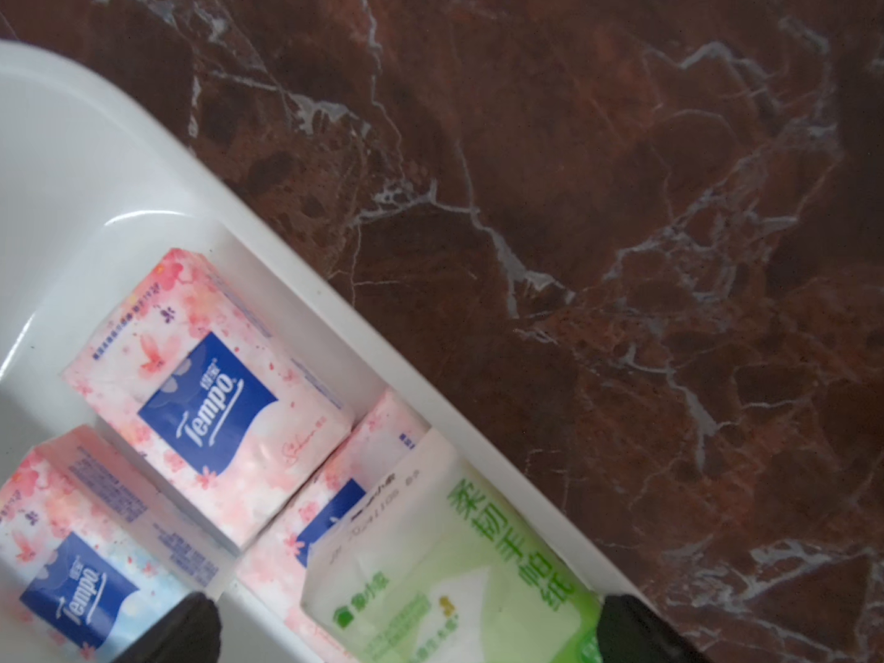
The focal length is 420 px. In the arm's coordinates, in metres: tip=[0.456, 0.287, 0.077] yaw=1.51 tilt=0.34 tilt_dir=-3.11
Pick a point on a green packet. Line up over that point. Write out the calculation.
Green packet: pixel (440, 590)
Going straight down, the gripper lands at: (410, 595)
Offset right in the image ≈ 0.007 m
Offset up in the image ≈ 0.001 m
Image right, in the arm's axes = (cos(yaw), sin(yaw)) = (cos(1.51), sin(1.51)) = (0.061, 0.998)
Image up, in the arm's axes = (-sin(yaw), cos(yaw)) = (-0.998, 0.061)
Move = offset right * image right + offset up * image up = 0.007 * (0.061, 0.998) + 0.001 * (-0.998, 0.061) = (-0.001, 0.007) m
Goal = tip + move = (0.456, 0.287) + (-0.001, 0.007) = (0.455, 0.294) m
Length of the move = sqrt((-0.001)^2 + 0.007^2) = 0.007 m
Lined up already (within 0.02 m)? 0.007 < 0.02, so yes
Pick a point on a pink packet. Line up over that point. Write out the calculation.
Pink packet: pixel (184, 371)
Going straight down, the gripper lands at: (410, 595)
Offset right in the image ≈ -0.068 m
Offset up in the image ≈ 0.047 m
Image right, in the arm's axes = (cos(yaw), sin(yaw)) = (cos(1.51), sin(1.51)) = (0.061, 0.998)
Image up, in the arm's axes = (-sin(yaw), cos(yaw)) = (-0.998, 0.061)
Move = offset right * image right + offset up * image up = -0.068 * (0.061, 0.998) + 0.047 * (-0.998, 0.061) = (-0.051, -0.065) m
Goal = tip + move = (0.456, 0.287) + (-0.051, -0.065) = (0.405, 0.222) m
Length of the move = sqrt((-0.051)^2 + (-0.065)^2) = 0.083 m
Lined up already (within 0.02 m)? 0.083 >= 0.02, so no
